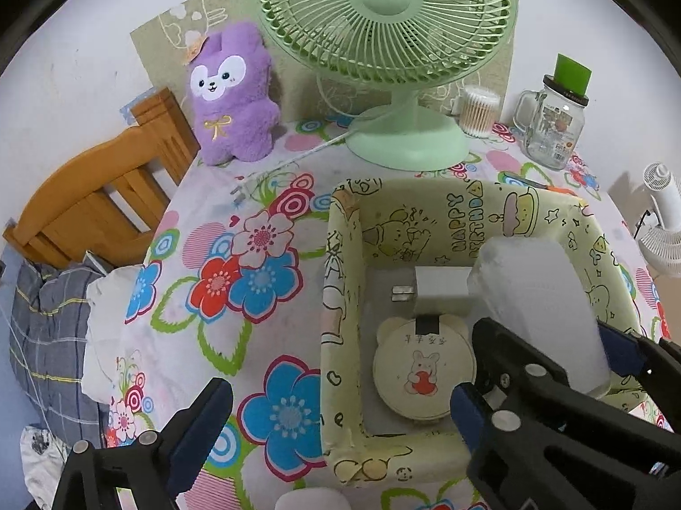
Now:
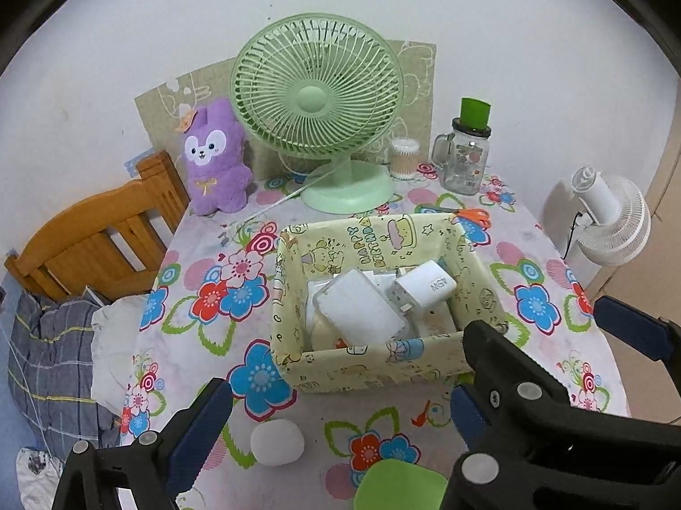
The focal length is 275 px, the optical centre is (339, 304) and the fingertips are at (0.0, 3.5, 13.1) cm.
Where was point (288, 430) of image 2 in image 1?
[331, 504]
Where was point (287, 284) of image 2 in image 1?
[344, 274]
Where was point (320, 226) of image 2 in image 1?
[401, 186]
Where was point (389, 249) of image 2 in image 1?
[496, 235]
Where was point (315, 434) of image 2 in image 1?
[367, 504]
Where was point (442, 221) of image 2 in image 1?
[569, 207]
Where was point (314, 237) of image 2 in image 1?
[389, 203]
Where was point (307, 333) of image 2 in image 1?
[364, 353]
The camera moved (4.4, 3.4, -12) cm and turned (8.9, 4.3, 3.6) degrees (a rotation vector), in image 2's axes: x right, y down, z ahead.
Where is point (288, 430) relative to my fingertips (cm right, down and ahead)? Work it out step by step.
Match in image 1: (331, 504)
Lens distortion: too large to triangulate
Depth ≈ 24.4 cm
Right of the camera ≈ -5.0 cm
Down from the camera ≈ 12.4 cm
Offset = (right, down, depth) - fingertips = (-5.0, 12.4, 24.4) - (0.0, 3.5, 13.1) = (-5.0, 8.9, 11.3) cm
Would closing now pinch that exact spot? no
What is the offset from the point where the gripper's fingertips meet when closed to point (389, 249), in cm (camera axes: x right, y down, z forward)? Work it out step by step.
Match in image 1: (496, 235)
Lens distortion: too large to triangulate
Depth ≈ 31.3 cm
Right of the camera ≈ 5.8 cm
Down from the camera ≈ -6.4 cm
Offset = (right, down, depth) - fingertips = (5.8, -6.4, 31.3) - (0.0, 3.5, 13.1) = (5.8, -9.9, 18.2) cm
Would closing now pinch that exact spot? no
